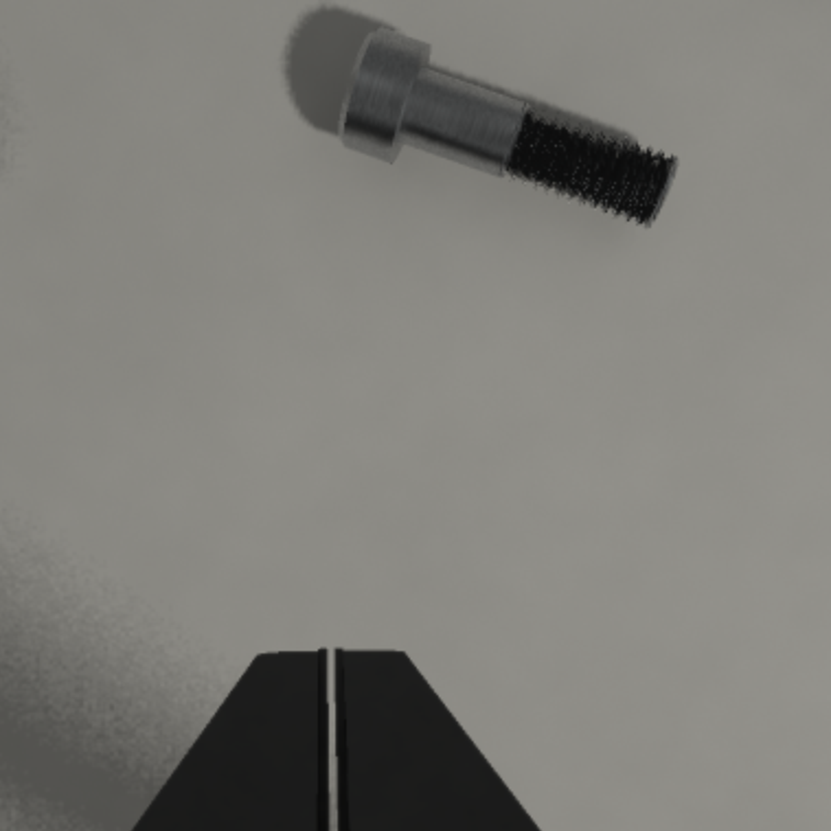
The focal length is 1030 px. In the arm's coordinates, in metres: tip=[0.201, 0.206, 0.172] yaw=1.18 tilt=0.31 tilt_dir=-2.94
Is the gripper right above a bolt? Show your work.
Bolt: at (490, 132)
Where the gripper would land: (431, 415)
Error right in the image ≈ 0.013 m
Error up in the image ≈ 0.063 m
Image right, in the arm's axes = (cos(yaw), sin(yaw)) = (cos(1.18), sin(1.18)) = (0.381, 0.925)
Image up, in the arm's axes = (-sin(yaw), cos(yaw)) = (-0.925, 0.381)
Move = error right · image right + error up · image up = 0.013 · (0.381, 0.925) + 0.063 · (-0.925, 0.381) = (-0.053, 0.036) m
Target = tip + move = (0.201, 0.206) + (-0.053, 0.036) = (0.148, 0.242) m
Length of the move = √((-0.053)² + 0.036²) = 0.064 m
Lined up (within 0.02 m)? 0.064 ≥ 0.02, so no
